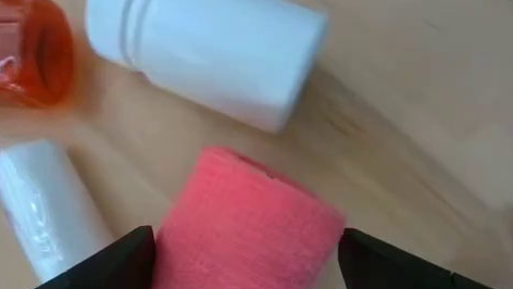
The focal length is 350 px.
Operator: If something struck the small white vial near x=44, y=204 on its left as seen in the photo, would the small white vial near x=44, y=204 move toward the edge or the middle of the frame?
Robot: the middle
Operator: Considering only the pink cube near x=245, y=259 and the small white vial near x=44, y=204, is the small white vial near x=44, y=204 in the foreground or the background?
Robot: the background
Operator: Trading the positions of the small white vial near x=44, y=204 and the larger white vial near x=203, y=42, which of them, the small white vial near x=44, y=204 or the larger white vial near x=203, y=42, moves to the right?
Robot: the small white vial
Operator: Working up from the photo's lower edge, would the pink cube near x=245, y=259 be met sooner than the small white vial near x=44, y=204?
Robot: yes
